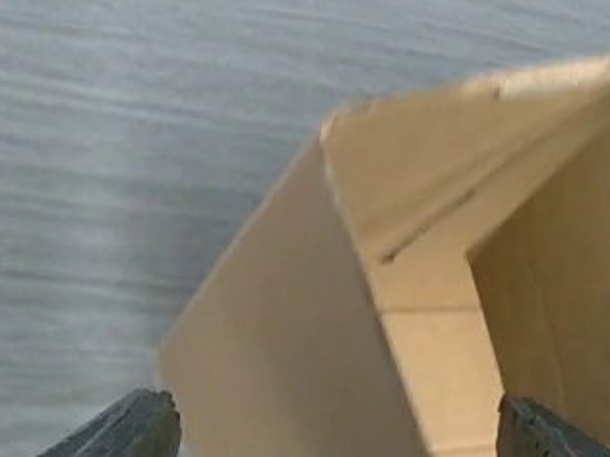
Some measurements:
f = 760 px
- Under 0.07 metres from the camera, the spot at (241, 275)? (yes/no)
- no
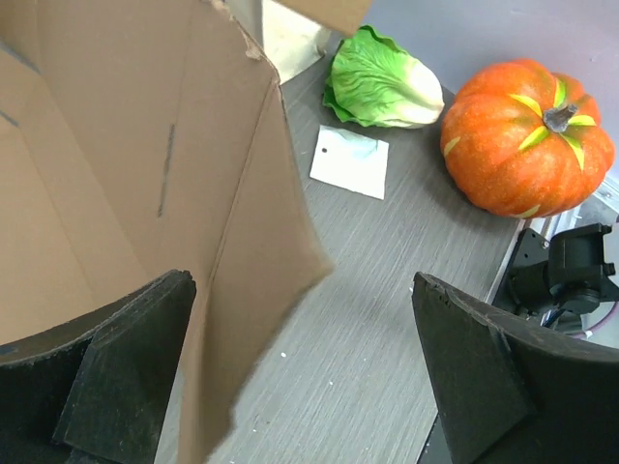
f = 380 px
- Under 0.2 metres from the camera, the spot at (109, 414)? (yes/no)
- yes
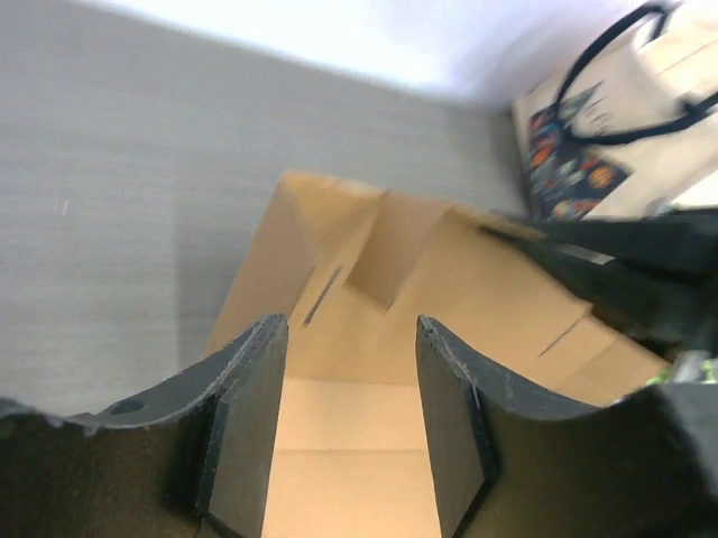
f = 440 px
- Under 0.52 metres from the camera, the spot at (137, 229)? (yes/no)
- yes
